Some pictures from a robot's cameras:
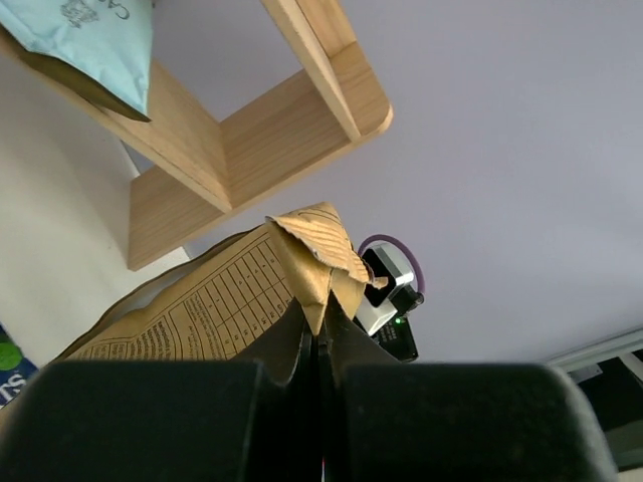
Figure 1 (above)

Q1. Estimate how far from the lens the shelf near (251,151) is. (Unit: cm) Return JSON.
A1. {"result_cm": 60.9}

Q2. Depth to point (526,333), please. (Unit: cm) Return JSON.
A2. {"result_cm": 79.8}

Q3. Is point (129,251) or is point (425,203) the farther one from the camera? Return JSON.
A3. {"result": "point (425,203)"}

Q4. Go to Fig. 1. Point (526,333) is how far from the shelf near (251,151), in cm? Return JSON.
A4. {"result_cm": 65.1}

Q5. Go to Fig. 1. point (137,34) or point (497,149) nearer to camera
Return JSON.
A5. {"result": "point (137,34)"}

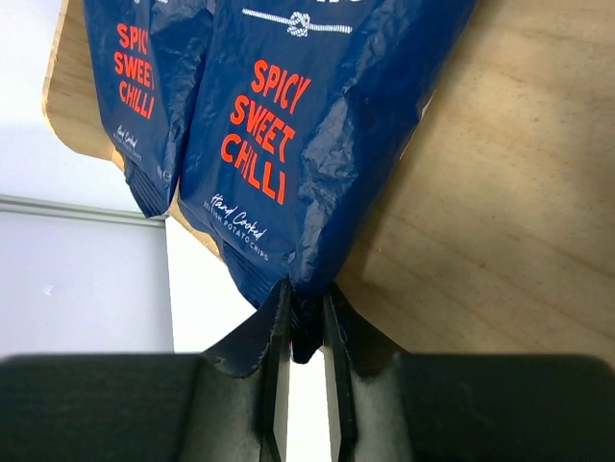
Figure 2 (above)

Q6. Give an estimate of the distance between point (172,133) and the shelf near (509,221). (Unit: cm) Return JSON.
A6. {"result_cm": 16.7}

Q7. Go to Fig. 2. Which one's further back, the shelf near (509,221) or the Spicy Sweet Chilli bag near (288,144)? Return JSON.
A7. {"result": "Spicy Sweet Chilli bag"}

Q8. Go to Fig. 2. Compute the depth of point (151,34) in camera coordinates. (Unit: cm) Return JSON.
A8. {"result_cm": 19.8}

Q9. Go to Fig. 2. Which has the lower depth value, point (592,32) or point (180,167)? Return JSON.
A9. {"result": "point (592,32)"}

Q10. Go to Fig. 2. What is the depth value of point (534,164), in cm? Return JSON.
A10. {"result_cm": 10.9}

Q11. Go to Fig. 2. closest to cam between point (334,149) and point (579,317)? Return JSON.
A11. {"result": "point (579,317)"}

